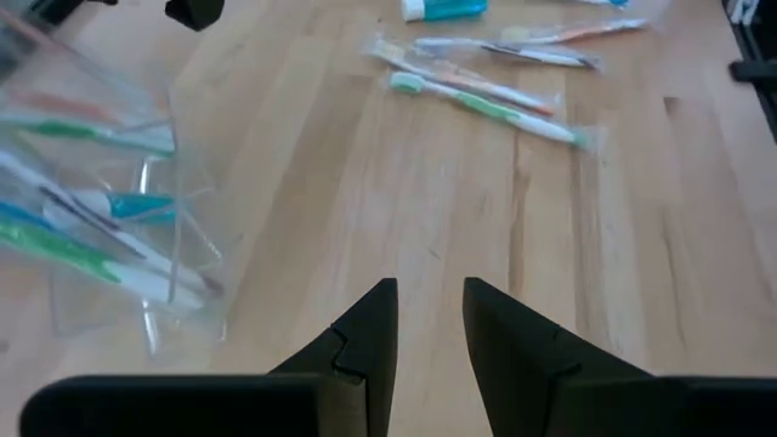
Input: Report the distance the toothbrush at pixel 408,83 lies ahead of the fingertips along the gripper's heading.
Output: 29.8 cm
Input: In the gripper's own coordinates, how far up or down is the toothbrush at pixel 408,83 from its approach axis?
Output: up: 5.3 cm
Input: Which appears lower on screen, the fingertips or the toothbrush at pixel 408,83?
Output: the fingertips
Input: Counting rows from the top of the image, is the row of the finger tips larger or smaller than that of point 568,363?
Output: smaller
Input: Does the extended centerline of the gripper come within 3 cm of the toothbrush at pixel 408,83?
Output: nope
